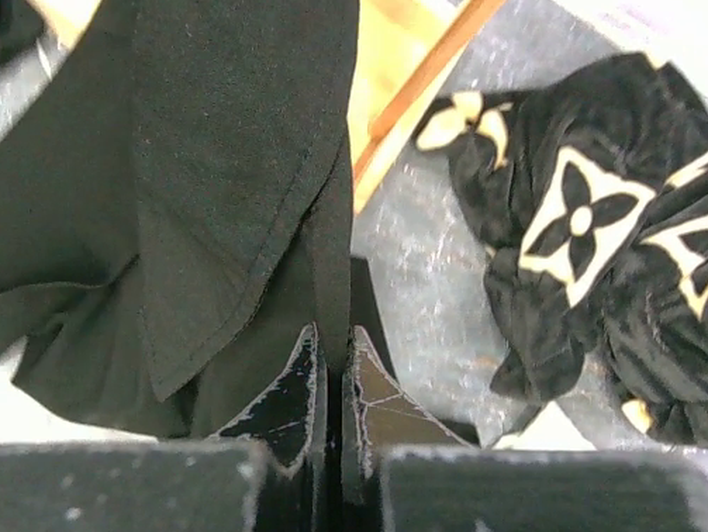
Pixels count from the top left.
Operator: how far away is the spot at 116,299 from the camera in this shot
Robot: 17 inches
Operator: The spot at 536,235 or the spot at 334,97, farther from camera?
Robot: the spot at 536,235
Operator: How far does the camera sit from the spot at 604,2?
Robot: 26 inches
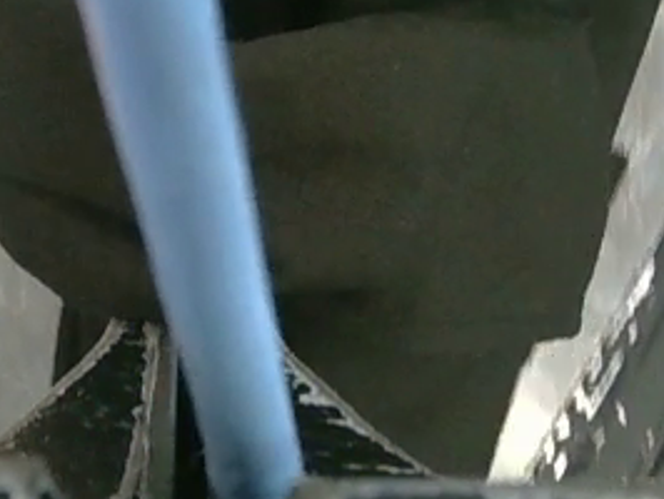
Operator: how far away is the spot at 622,145 from the camera in this shot
Robot: 21 inches
Operator: The spot at 103,462 or the spot at 607,390, farther from camera?
Robot: the spot at 607,390
Operator: How far does the camera sit from the spot at 580,370?
Robot: 20 inches
